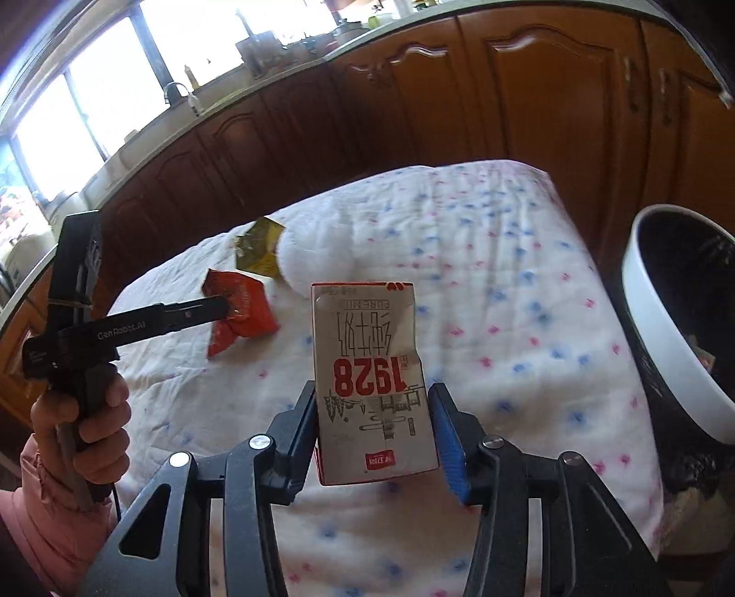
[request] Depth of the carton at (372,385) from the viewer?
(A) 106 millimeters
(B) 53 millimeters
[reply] (A) 106 millimeters
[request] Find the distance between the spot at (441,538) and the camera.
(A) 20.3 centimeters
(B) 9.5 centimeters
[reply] (B) 9.5 centimeters
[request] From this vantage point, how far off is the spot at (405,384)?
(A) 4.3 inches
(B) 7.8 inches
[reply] (A) 4.3 inches
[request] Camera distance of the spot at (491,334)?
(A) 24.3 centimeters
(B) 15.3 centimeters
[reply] (B) 15.3 centimeters
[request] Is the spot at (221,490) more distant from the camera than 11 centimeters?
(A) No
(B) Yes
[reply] (A) No
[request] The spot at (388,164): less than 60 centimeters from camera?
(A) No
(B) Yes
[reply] (A) No
